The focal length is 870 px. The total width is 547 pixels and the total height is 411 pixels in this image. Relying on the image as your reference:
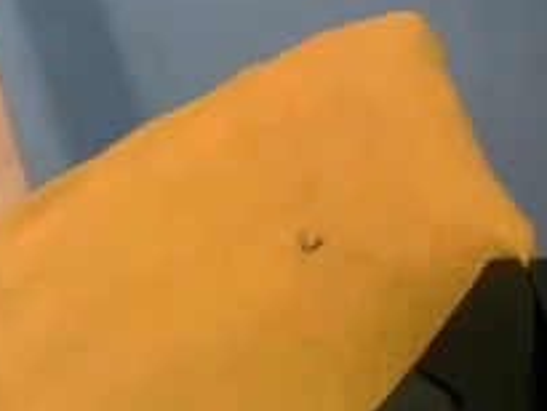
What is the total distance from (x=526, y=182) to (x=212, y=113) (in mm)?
63

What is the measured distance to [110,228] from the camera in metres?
0.155

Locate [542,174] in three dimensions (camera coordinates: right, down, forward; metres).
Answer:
(0.054, -0.006, 0.166)

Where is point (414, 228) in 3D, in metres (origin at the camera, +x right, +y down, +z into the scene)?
(0.021, 0.003, 0.128)

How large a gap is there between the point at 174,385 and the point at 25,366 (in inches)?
1.14

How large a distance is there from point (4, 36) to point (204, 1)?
0.143ft

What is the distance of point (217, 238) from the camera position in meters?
0.145

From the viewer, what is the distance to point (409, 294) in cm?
12.6

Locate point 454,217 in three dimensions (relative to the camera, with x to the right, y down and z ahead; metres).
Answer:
(0.027, 0.002, 0.126)

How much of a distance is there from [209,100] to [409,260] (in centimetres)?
4.8

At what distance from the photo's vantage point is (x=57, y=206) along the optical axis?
16.2 cm

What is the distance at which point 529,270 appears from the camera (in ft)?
0.328

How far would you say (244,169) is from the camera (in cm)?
14.5

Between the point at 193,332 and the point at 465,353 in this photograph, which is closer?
the point at 465,353

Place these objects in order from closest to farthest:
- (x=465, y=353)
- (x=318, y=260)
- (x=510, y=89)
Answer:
(x=465, y=353) < (x=318, y=260) < (x=510, y=89)

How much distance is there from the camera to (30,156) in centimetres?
18.5

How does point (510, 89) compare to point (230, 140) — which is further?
point (510, 89)

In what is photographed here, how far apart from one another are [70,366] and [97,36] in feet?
0.281

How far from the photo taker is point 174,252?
14.8cm

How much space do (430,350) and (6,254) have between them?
0.104m

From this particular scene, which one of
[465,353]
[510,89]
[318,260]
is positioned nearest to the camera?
[465,353]

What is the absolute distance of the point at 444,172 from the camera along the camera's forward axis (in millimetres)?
129
